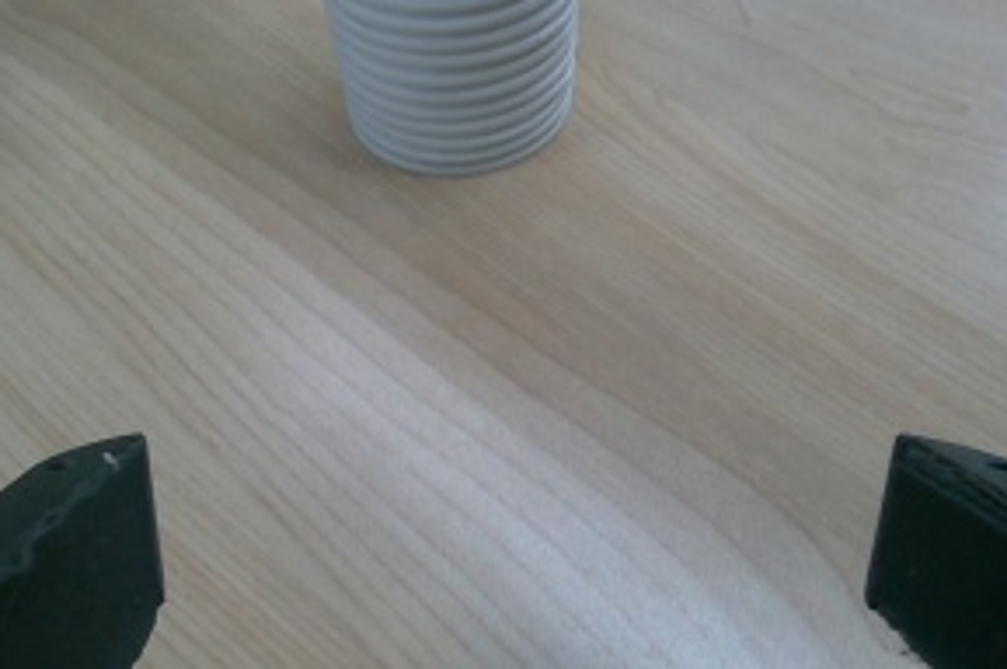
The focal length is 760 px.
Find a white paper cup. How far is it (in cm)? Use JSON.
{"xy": [454, 64], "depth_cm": 19.6}
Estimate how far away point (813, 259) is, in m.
0.20
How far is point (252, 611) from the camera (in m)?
0.17
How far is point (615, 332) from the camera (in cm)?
19.6
